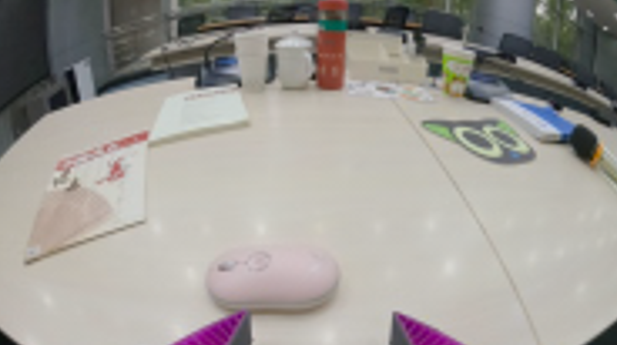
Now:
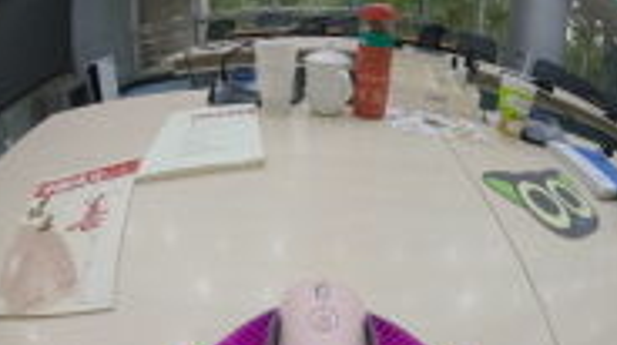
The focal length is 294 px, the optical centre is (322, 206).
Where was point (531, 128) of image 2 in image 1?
[473, 88]
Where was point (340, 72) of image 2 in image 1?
[304, 53]
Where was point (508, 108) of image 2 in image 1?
[449, 72]
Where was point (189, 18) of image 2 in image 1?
[159, 15]
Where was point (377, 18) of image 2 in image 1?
[332, 8]
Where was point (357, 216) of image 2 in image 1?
[319, 150]
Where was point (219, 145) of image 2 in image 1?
[212, 115]
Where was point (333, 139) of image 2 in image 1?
[301, 105]
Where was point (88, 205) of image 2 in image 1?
[111, 166]
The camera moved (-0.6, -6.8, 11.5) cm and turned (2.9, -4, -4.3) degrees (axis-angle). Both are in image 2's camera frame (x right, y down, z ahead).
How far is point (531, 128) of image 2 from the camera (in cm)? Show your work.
Match in image 1: (473, 88)
Lens distortion: too large to triangulate
Estimated depth ≈ 54.2 cm
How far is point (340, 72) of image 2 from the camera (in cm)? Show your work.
Match in image 1: (304, 53)
Lens distortion: too large to triangulate
Estimated depth ≈ 47.2 cm
